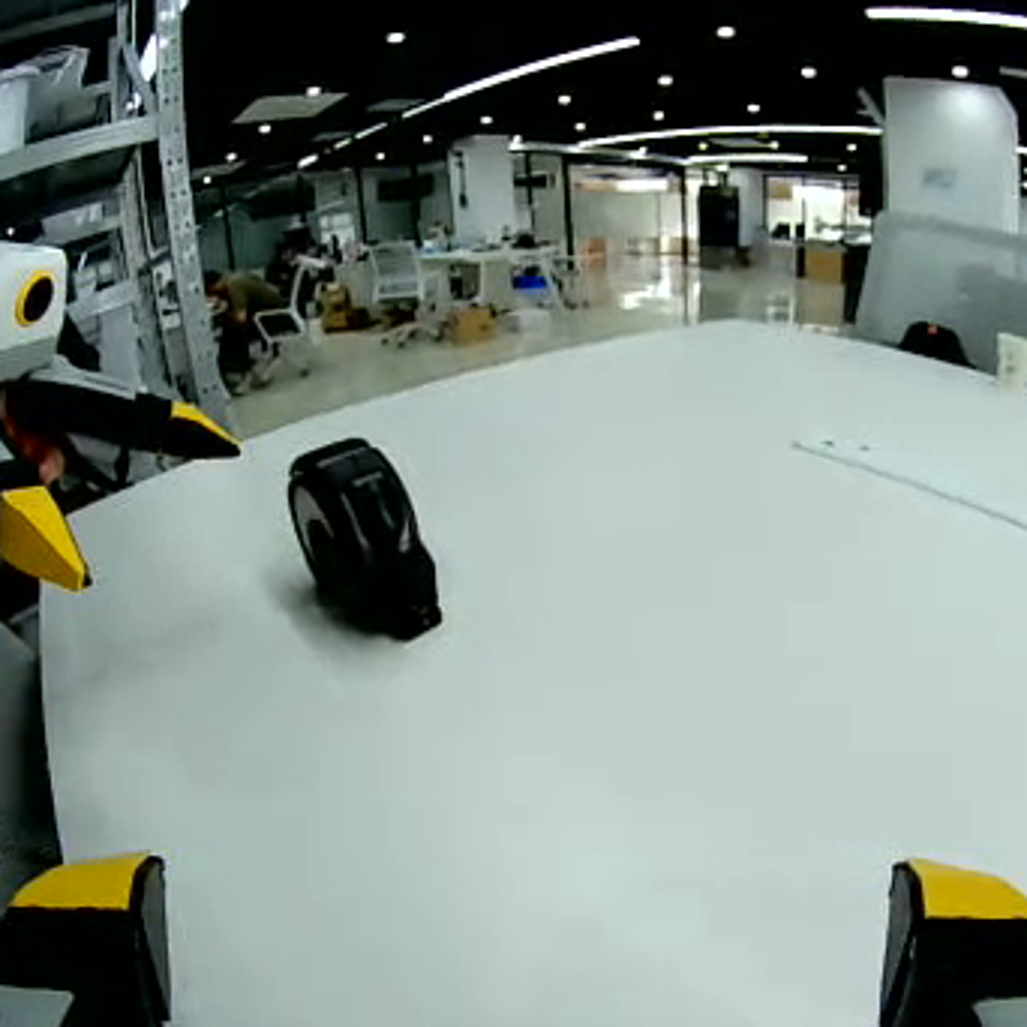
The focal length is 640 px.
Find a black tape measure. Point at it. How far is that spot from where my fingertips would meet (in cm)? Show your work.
Where the fingertips would meet: at (546, 845), depth ≈ 12.5 cm
Black tape measure: at (355, 524), depth ≈ 29.5 cm
Ahead = object depth - fingertip depth = 29.5 - 12.5 = 17.0 cm
Right of the fingertips ≈ -8.6 cm
Down from the fingertips ≈ -7.6 cm
Distance = √(ahead² + right² + down²) = √(17.0² + (-8.6)² + (-7.6)²) = 20.5 cm
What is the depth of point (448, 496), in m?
0.45
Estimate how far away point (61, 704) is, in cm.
27.1
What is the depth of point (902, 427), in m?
0.54
